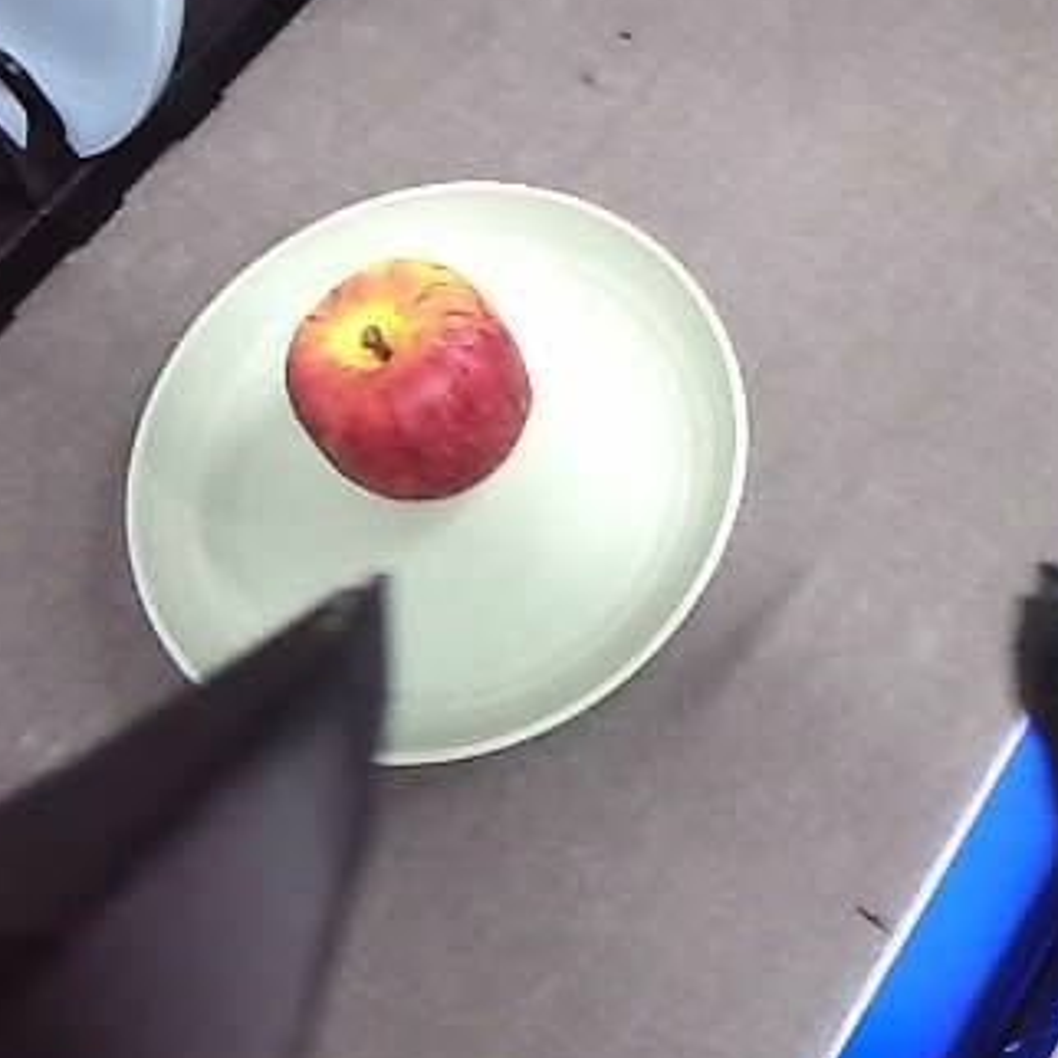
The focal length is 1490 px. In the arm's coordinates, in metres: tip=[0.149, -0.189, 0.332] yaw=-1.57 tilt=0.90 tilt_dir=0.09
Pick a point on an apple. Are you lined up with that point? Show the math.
Apple: pixel (409, 382)
Spot straight below the gripper: (846, 1025)
Error right in the image ≈ -0.121 m
Error up in the image ≈ 0.170 m
Image right, in the arm's axes = (cos(yaw), sin(yaw)) = (cos(-1.57), sin(-1.57)) = (0.001, -1.000)
Image up, in the arm's axes = (-sin(yaw), cos(yaw)) = (1.000, 0.001)
Move = error right · image right + error up · image up = -0.121 · (0.001, -1.000) + 0.170 · (1.000, 0.001) = (0.170, 0.121) m
Goal = tip + move = (0.149, -0.189) + (0.170, 0.121) = (0.319, -0.068) m
Distance to move = √(0.170² + 0.121²) = 0.209 m
Lined up (within 0.02 m)? 0.209 ≥ 0.02, so no
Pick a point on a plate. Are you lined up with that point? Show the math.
Plate: pixel (540, 579)
Spot straight below the gripper: (846, 1025)
Error right in the image ≈ -0.091 m
Error up in the image ≈ 0.129 m
Image right, in the arm's axes = (cos(yaw), sin(yaw)) = (cos(-1.57), sin(-1.57)) = (0.001, -1.000)
Image up, in the arm's axes = (-sin(yaw), cos(yaw)) = (1.000, 0.001)
Move = error right · image right + error up · image up = -0.091 · (0.001, -1.000) + 0.129 · (1.000, 0.001) = (0.129, 0.091) m
Goal = tip + move = (0.149, -0.189) + (0.129, 0.091) = (0.278, -0.098) m
Distance to move = √(0.129² + 0.091²) = 0.158 m
Lined up (within 0.02 m)? 0.158 ≥ 0.02, so no
